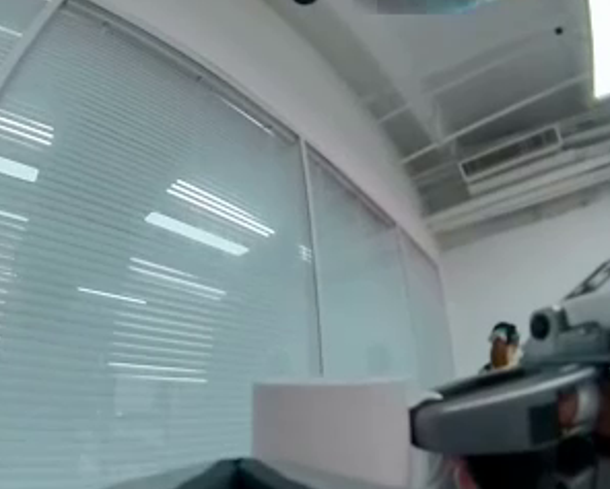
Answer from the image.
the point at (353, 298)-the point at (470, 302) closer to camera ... The point at (353, 298).
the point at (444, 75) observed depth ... 8.5 ft.
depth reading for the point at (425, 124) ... 9.8 ft.
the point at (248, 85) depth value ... 4.5 ft.
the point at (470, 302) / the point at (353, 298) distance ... 7.7 ft.
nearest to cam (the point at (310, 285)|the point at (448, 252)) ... The point at (310, 285).
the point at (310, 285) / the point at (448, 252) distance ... 9.4 ft.
